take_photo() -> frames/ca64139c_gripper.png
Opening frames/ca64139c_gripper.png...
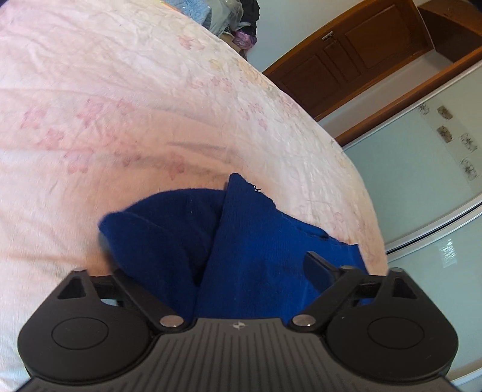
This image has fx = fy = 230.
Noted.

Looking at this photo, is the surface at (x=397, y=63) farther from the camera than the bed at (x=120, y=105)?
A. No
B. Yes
B
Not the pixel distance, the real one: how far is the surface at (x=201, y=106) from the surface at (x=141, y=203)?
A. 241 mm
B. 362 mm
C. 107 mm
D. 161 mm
D
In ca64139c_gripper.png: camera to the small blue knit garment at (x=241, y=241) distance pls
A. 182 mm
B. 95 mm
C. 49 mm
A
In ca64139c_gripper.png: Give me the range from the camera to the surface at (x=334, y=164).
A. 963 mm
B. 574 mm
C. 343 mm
B
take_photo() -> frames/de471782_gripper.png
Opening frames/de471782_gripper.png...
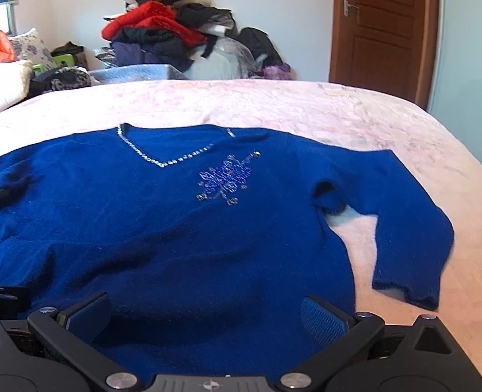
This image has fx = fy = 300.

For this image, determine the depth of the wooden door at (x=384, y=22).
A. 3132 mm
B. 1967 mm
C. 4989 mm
B
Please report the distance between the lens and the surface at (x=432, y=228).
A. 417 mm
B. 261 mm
B
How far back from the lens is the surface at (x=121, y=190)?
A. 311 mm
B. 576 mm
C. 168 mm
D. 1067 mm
A
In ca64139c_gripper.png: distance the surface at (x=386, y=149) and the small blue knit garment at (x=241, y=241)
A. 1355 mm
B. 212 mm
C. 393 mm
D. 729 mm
A
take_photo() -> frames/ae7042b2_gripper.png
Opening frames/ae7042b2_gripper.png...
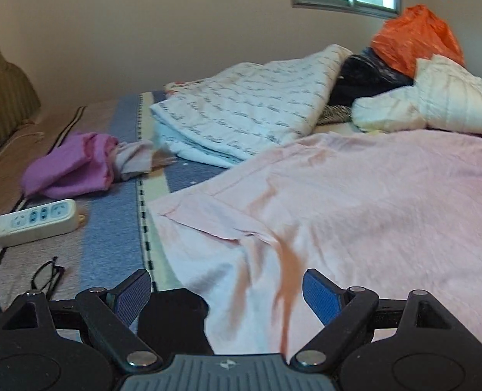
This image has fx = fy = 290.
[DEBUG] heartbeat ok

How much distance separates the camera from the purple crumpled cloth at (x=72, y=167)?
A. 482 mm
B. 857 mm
A
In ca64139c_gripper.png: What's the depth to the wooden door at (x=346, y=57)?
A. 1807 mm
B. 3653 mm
A
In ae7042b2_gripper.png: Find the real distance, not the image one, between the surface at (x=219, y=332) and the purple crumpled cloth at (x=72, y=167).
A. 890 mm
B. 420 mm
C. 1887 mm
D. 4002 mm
B
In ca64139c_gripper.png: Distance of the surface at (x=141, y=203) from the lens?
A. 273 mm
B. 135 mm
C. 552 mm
B
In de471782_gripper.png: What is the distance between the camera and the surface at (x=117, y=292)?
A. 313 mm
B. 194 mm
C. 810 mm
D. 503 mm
B
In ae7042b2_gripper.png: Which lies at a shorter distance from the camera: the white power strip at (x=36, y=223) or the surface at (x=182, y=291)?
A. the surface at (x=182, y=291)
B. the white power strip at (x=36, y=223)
A
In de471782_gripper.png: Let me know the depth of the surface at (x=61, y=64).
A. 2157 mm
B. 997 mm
A
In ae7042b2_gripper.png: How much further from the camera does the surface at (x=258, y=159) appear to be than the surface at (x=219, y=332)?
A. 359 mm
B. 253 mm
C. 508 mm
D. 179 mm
B
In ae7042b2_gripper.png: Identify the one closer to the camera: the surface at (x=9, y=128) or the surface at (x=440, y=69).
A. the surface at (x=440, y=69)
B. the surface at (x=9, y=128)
A
